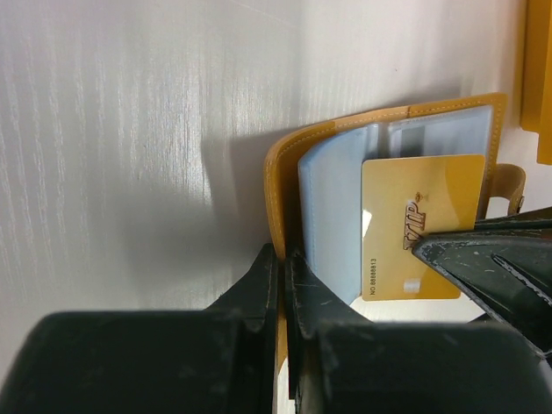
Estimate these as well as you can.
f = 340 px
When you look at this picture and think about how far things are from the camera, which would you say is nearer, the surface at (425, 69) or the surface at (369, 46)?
the surface at (369, 46)

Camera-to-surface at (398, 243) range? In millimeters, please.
172 millimeters

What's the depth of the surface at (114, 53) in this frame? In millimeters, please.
97 millimeters

